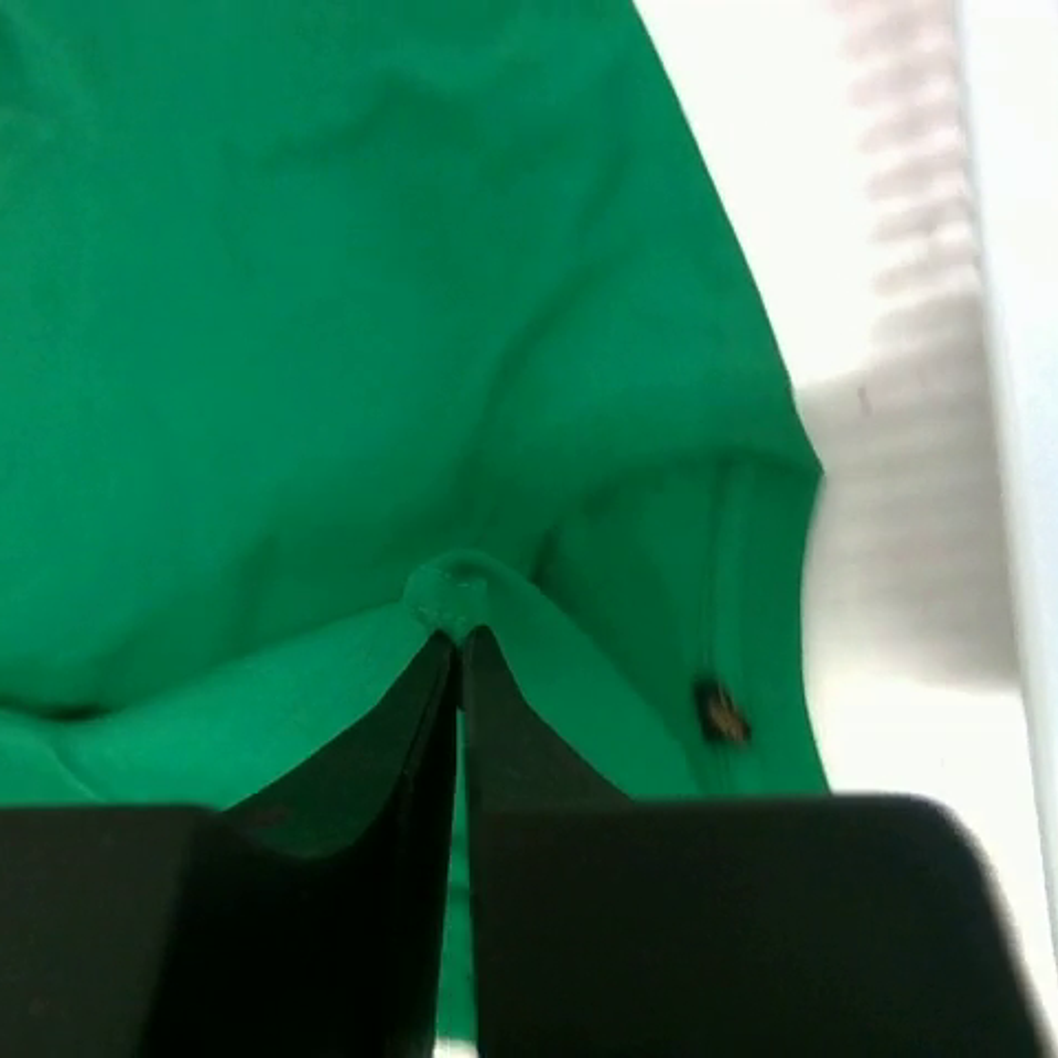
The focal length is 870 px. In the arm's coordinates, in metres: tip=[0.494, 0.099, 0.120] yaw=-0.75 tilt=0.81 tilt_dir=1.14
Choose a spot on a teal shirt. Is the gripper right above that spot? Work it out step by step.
Teal shirt: pixel (239, 347)
Where the gripper would land: (582, 567)
Gap right in the image ≈ -0.102 m
Gap up in the image ≈ 0.064 m
Image right, in the arm's axes = (cos(yaw), sin(yaw)) = (cos(-0.75), sin(-0.75)) = (0.732, -0.682)
Image up, in the arm's axes = (-sin(yaw), cos(yaw)) = (0.682, 0.732)
Move = gap right × image right + gap up × image up = -0.102 × (0.732, -0.682) + 0.064 × (0.682, 0.732) = (-0.031, 0.116) m
New position = tip + move = (0.494, 0.099) + (-0.031, 0.116) = (0.463, 0.215) m
Distance to move = √((-0.031)² + 0.116²) = 0.120 m
Lined up (within 0.02 m)? 0.120 ≥ 0.02, so no
